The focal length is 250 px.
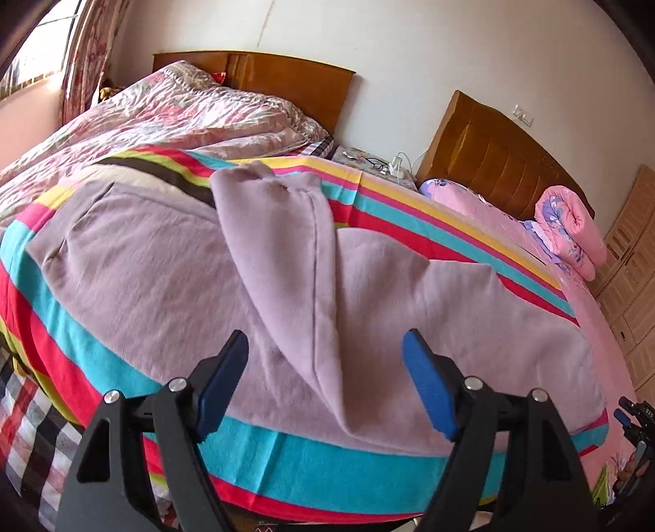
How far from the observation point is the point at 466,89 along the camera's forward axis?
114.6 cm

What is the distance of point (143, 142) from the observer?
0.72 meters

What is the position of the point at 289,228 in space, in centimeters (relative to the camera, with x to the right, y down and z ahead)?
(-4.1, -4.5, 27.3)

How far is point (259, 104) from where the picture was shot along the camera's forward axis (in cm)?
113.9

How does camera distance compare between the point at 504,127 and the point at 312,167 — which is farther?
the point at 504,127

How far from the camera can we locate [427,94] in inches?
48.72

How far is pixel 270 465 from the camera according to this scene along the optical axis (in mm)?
133

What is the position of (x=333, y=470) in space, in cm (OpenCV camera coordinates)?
(0.4, 14.6, 14.1)

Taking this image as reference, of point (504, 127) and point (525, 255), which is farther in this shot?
point (504, 127)

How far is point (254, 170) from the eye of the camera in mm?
374

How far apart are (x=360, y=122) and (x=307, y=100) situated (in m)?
0.37

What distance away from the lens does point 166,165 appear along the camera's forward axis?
0.32 metres

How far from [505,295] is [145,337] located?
0.49 m

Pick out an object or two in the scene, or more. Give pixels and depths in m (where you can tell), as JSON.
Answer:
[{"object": "wooden headboard", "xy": [491, 164], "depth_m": 1.296}, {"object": "crumpled floral cover", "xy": [164, 119], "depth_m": 0.965}, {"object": "striped blanket", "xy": [311, 463], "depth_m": 0.143}, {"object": "folded pink quilt", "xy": [569, 229]}]

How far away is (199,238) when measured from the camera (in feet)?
0.79

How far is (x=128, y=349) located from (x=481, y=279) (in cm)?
43.9

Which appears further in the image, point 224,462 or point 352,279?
point 352,279

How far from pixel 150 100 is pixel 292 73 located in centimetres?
89.4
